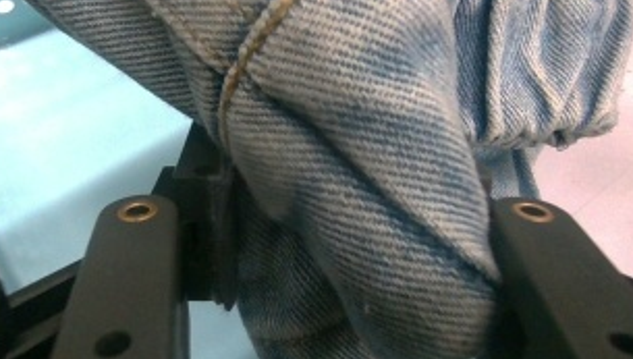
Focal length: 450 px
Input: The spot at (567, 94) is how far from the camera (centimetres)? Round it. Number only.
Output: 11
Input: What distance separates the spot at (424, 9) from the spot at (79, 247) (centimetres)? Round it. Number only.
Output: 21
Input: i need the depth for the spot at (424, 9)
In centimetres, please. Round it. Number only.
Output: 7
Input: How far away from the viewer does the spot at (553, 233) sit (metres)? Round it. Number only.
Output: 0.08
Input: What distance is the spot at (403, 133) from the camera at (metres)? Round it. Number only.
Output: 0.07
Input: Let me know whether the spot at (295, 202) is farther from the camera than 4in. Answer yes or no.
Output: No.
